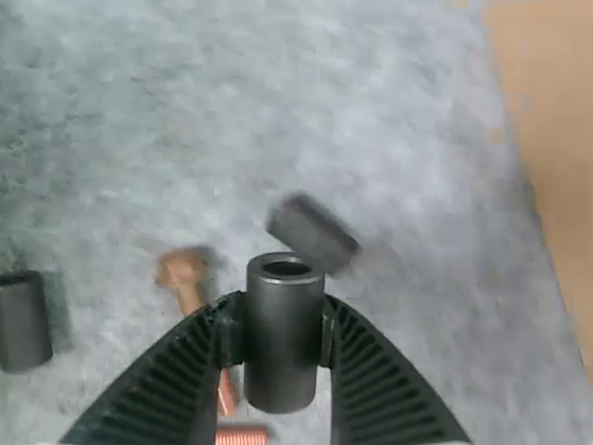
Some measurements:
Prompt: What's the camera's distance to the bolt near (186,272)? Reply in plain English.
Response: Approximately 174 millimetres.

Prompt: Which is at a greater distance from the camera, the point at (266,105) or the point at (292,376)? Reply in plain English.
Response: I'd go with the point at (266,105).

Prompt: Checking: how far is the black sleeve near (282,330) from my camera right now? Reply in plain English.
Response: Approximately 117 millimetres.

Prompt: Give the depth of the point at (306,206) relative to the camera. Reply in plain English.
Response: 176 millimetres from the camera.

Prompt: The point at (180,127) — depth? Reply in plain English.
Response: About 177 millimetres.

